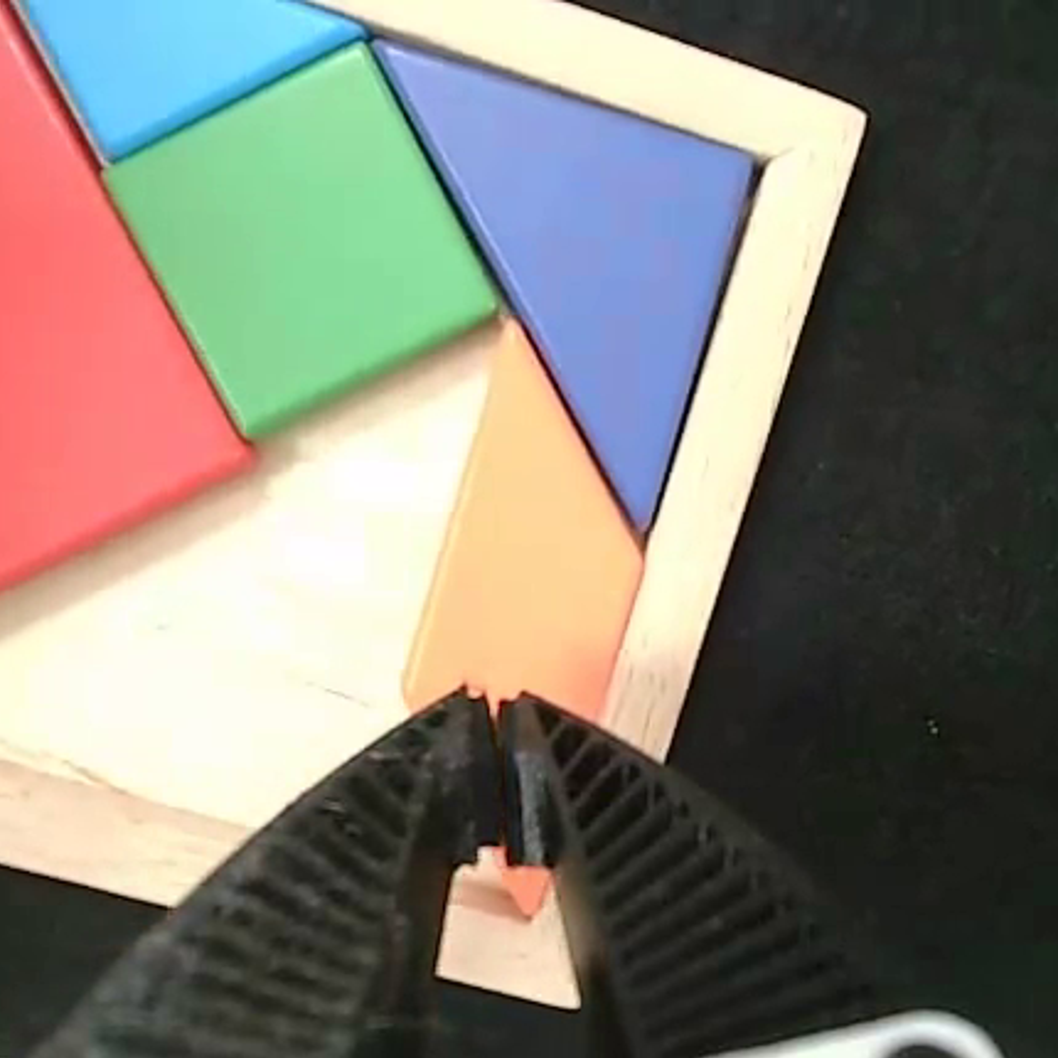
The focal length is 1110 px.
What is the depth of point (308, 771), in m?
0.15
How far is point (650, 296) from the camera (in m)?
0.14
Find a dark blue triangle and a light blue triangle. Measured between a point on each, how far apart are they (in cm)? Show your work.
Dark blue triangle: at (589, 234), depth ≈ 14.1 cm
Light blue triangle: at (185, 60), depth ≈ 13.7 cm
Gap across the image ≈ 5.3 cm
Depth gap = 14.1 − 13.7 = 0.4 cm
Total distance = √(gap across the image² + depth gap²) = √(5.3² + 0.4²) = 5.3 cm
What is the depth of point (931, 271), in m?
0.15
